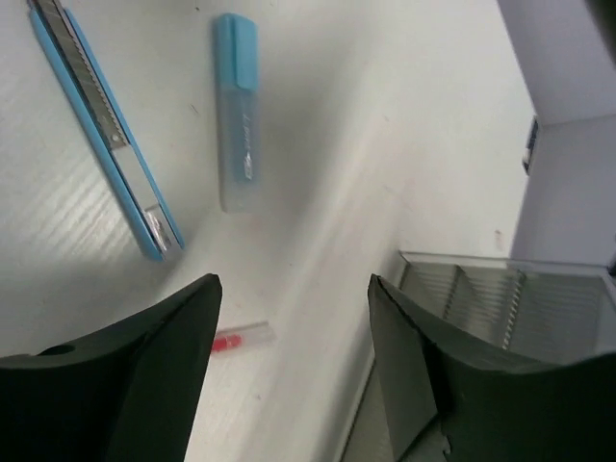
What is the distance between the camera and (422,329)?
88mm

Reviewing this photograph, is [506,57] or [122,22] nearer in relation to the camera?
[122,22]

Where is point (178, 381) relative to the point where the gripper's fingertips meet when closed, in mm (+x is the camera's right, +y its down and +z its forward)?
(-27, 21, -53)

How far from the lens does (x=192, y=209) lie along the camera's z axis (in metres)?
0.215

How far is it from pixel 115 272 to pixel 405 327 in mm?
155

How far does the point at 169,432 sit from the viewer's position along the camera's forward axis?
0.091m

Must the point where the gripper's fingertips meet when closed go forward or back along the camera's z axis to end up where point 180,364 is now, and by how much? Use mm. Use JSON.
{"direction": "back", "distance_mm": 52}

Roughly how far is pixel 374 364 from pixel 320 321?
176 millimetres

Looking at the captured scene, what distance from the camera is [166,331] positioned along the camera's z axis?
0.290 feet

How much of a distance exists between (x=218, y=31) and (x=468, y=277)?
0.262 meters

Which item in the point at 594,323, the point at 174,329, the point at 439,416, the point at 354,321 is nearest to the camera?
the point at 439,416

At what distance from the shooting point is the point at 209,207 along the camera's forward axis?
0.223m

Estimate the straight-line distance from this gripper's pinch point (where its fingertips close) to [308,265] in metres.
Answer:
0.131

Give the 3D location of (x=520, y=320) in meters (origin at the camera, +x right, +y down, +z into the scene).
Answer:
(0.156, 0.062, 0.274)

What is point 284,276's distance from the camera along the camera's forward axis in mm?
264

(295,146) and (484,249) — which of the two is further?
(484,249)

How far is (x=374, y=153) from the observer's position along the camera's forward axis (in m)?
0.329

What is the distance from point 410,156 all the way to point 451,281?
0.418ft

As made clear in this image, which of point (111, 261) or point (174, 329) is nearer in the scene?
point (174, 329)

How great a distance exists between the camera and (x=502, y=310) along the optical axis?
0.286 m

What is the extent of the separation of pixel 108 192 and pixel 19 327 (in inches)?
2.79

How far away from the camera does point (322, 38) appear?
282 millimetres

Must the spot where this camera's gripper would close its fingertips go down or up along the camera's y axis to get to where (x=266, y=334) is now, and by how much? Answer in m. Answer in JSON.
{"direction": "down", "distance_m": 0.050}

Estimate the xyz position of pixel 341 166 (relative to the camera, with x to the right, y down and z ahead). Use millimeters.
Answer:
(26, -55, 300)

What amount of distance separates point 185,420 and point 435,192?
1.181ft

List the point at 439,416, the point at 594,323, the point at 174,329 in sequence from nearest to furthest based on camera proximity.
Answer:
the point at 439,416
the point at 174,329
the point at 594,323

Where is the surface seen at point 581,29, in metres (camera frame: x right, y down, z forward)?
(0.399, -0.303, 0.545)
